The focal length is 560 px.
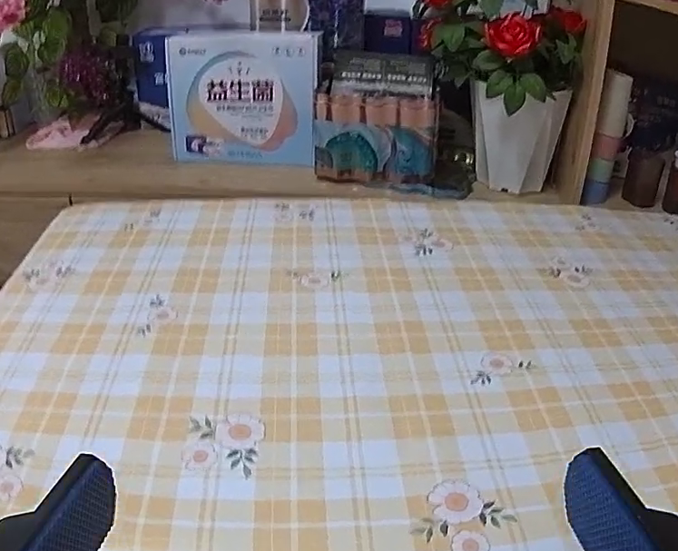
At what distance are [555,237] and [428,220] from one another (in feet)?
0.59

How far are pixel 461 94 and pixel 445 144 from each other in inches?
4.16

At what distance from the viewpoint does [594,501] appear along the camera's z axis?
96 mm

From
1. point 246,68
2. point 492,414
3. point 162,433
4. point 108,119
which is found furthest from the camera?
point 108,119

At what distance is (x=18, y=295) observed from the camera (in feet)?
1.84

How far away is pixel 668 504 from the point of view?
352 mm

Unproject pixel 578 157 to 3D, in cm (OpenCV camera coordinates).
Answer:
(39.0, -19.4, 83.9)

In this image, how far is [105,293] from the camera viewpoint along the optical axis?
57.3cm

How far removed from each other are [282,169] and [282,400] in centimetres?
60.4

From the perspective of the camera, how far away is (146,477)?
14.61 inches

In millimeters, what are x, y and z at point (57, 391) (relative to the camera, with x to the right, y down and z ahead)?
(-247, 100, 439)

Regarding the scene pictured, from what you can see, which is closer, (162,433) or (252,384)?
(162,433)

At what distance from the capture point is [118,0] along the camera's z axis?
1.08 m

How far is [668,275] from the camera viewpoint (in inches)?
25.86

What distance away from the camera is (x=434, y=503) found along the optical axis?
36.5 cm

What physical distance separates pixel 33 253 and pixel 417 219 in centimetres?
51.4

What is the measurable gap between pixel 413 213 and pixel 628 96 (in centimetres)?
43.9

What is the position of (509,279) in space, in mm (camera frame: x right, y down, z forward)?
(197, 3, 627)

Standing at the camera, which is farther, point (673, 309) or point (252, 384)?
point (673, 309)

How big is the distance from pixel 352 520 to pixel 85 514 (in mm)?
292

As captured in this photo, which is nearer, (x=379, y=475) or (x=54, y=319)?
(x=379, y=475)

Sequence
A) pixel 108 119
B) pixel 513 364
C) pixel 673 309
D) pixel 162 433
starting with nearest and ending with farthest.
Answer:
pixel 162 433 < pixel 513 364 < pixel 673 309 < pixel 108 119

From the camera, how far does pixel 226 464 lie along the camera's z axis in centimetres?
39.0
